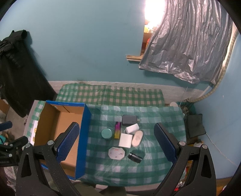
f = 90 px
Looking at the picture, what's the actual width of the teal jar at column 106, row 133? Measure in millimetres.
Looks like 43 millimetres.
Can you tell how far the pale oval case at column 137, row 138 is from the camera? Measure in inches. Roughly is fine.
It's roughly 14 inches from the lens.
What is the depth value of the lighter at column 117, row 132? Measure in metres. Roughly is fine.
Maybe 0.39 metres.
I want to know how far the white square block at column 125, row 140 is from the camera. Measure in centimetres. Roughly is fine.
About 36 centimetres.
